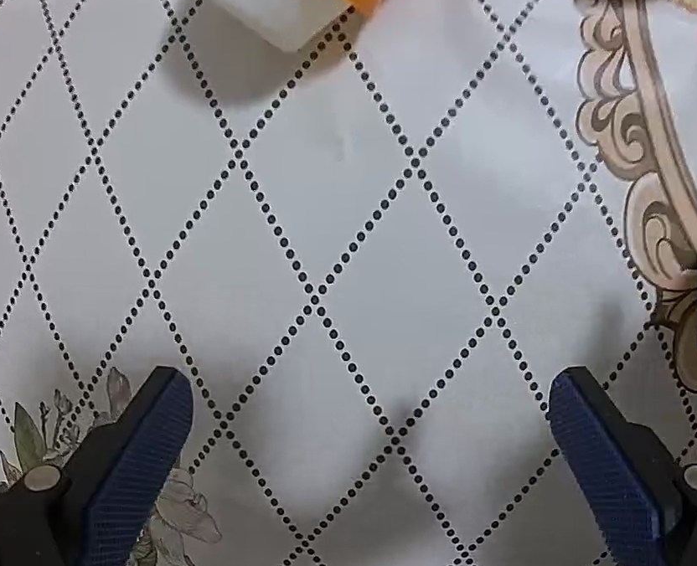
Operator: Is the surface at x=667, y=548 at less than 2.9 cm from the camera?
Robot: no
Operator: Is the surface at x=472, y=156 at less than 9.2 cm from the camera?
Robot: no
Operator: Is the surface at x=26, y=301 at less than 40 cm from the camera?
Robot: yes
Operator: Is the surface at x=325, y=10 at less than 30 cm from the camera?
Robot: yes
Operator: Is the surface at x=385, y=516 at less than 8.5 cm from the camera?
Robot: no
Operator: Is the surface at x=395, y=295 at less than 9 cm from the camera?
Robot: no
